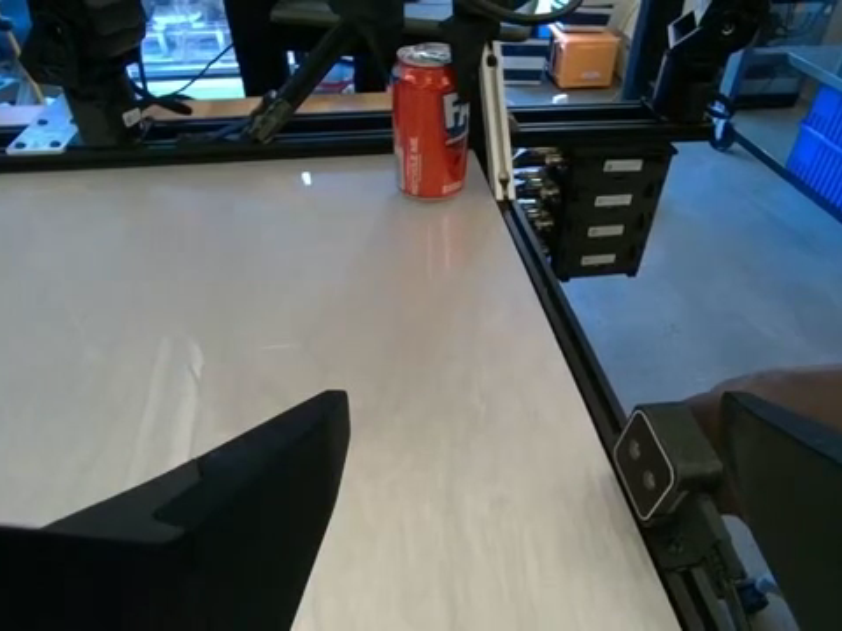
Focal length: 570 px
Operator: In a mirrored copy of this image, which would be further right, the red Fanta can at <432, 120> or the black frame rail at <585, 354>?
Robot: the red Fanta can
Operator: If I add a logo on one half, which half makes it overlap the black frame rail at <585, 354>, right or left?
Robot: right
